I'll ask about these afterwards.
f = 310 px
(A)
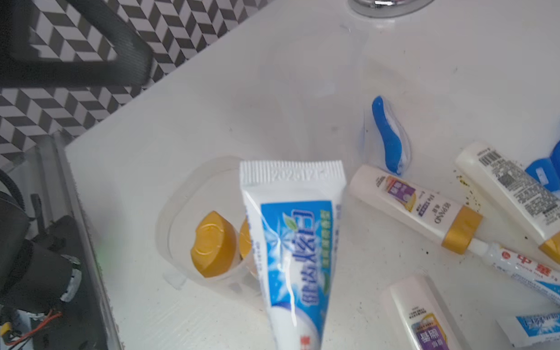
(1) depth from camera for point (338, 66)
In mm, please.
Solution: About 452 mm.
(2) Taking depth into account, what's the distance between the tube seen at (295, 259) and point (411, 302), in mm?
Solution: About 198 mm.
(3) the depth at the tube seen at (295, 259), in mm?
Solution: About 76 mm.
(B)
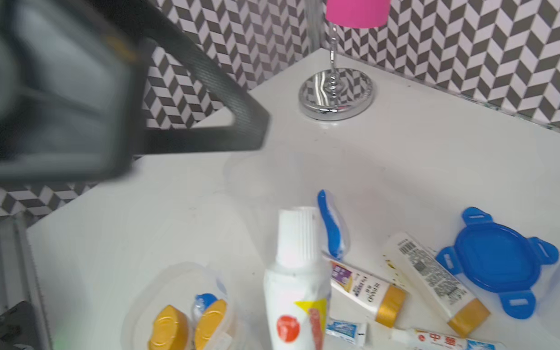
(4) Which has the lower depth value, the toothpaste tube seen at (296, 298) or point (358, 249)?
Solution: The toothpaste tube seen at (296, 298).
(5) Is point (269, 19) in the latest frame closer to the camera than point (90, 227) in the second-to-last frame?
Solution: No.
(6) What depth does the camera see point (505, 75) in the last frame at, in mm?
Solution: About 483 mm.
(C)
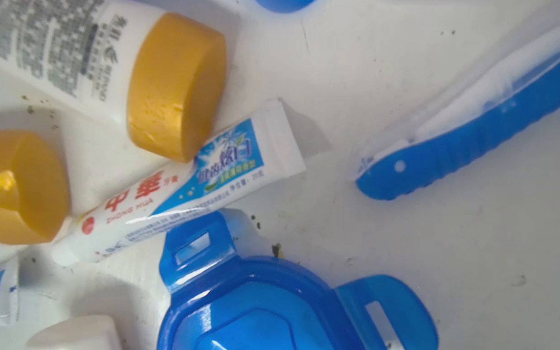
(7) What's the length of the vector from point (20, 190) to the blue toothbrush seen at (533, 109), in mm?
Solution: About 169 mm.
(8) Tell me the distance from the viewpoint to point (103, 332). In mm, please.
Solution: About 125 mm.
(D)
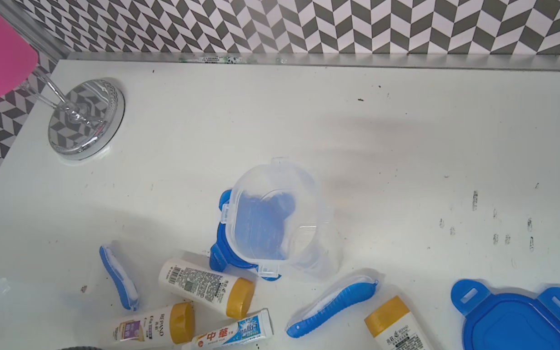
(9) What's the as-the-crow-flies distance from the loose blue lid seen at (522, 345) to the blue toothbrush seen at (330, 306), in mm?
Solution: About 169 mm.
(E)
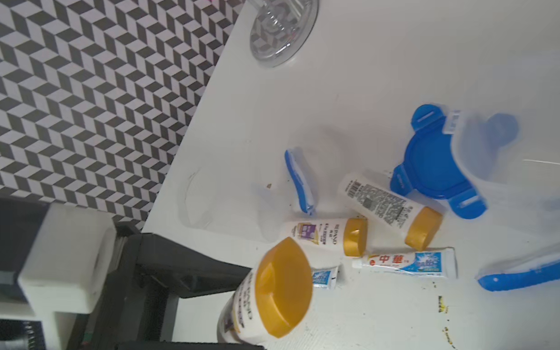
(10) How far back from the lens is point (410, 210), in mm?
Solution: About 310 mm.
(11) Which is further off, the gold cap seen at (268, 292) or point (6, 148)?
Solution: Point (6, 148).
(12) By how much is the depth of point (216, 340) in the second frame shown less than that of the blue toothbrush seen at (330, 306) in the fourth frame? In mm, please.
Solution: 92 mm.
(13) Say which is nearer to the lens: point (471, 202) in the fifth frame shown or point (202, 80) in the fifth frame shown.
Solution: Point (471, 202) in the fifth frame shown.
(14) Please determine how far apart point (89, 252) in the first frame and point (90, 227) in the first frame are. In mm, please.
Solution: About 38 mm.
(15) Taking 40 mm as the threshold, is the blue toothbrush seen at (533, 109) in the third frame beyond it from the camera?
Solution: Yes.
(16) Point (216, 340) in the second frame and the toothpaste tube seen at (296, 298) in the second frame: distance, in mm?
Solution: About 175 mm.
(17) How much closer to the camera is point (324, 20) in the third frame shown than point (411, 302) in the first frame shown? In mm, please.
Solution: 123 mm.
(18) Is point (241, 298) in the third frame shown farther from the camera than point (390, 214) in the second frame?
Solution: No.
